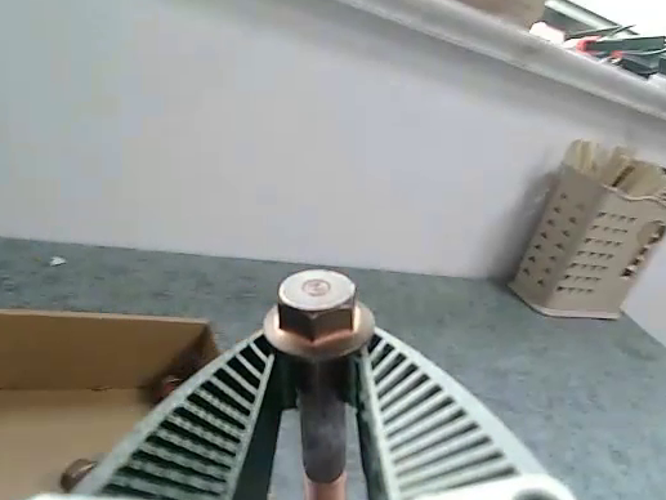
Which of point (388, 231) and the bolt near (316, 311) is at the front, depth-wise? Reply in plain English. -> The bolt near (316, 311).
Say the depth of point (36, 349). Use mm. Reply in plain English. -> Point (36, 349) sits about 307 mm away.
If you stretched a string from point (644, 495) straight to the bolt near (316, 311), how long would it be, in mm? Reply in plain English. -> They're about 419 mm apart.
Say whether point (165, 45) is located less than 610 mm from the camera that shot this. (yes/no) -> Yes.
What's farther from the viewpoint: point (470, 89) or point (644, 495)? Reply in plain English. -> Point (470, 89) is deeper.
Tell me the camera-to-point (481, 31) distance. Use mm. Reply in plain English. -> 506 mm from the camera.
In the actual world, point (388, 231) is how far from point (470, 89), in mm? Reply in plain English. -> About 158 mm apart.
